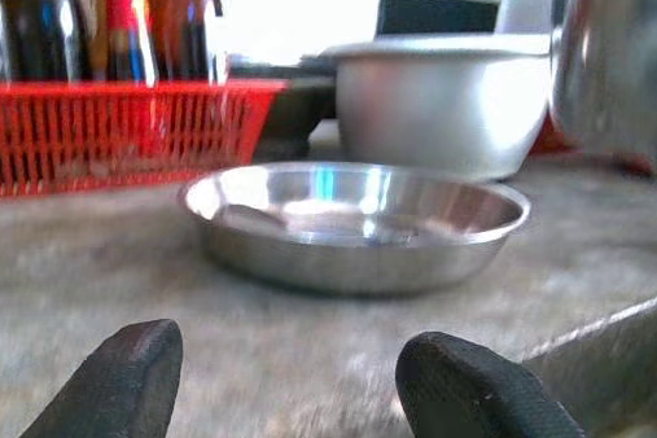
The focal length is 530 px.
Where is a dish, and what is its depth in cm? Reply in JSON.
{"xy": [357, 220], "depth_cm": 34.1}
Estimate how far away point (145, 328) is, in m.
0.094
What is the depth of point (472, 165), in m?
0.478
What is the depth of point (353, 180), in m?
0.354
